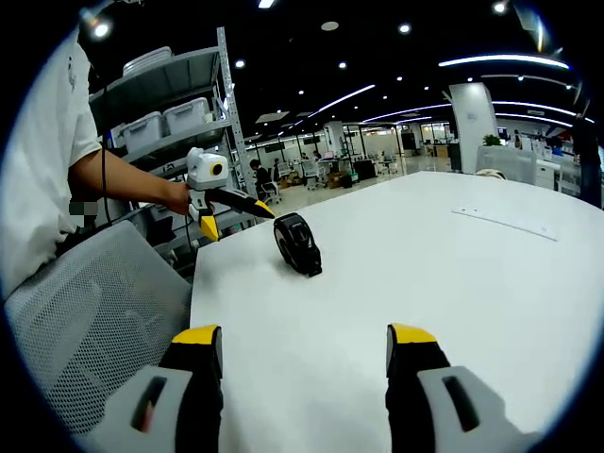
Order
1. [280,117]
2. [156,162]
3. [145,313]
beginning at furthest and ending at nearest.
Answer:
1. [280,117]
2. [156,162]
3. [145,313]

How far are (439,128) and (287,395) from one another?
6.547 m

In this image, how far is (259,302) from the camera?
26.3 centimetres

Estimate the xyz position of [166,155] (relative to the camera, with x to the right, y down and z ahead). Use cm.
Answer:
(-88.7, -50.3, 98.3)

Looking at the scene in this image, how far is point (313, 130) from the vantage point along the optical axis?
17.561 feet

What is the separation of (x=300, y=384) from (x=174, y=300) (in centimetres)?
25.6

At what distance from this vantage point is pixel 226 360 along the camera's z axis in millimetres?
172

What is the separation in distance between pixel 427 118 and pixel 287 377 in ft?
21.848

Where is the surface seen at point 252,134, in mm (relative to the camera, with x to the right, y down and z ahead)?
(-1507, -2845, 5094)

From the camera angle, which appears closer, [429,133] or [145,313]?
[145,313]

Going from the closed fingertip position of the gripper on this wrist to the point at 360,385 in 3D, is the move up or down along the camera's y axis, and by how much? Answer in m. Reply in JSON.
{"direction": "down", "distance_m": 0.063}

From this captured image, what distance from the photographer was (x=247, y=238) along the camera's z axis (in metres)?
0.540

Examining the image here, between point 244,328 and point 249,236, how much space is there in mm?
359

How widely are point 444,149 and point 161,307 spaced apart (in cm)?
619.5

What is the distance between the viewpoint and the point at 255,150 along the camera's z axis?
5.218 meters

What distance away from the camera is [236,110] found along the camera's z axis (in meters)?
0.886

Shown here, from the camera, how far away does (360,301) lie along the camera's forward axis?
0.223 m

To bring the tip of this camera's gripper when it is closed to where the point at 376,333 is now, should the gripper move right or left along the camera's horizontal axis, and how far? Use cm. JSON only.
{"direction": "right", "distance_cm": 6.7}

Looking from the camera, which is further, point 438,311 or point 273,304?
point 273,304

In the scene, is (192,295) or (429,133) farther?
(429,133)

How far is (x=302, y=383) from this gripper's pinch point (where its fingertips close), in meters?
0.070

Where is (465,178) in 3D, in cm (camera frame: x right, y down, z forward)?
(72.7, -24.8, 66.1)

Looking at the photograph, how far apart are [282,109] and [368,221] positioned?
5569mm

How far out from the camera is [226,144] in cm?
142.1

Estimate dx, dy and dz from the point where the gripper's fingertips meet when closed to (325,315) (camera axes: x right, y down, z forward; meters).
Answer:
(0.019, 0.032, 0.089)

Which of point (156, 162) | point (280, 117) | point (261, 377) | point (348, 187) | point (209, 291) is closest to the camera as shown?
point (261, 377)

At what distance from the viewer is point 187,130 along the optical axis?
2.621 feet
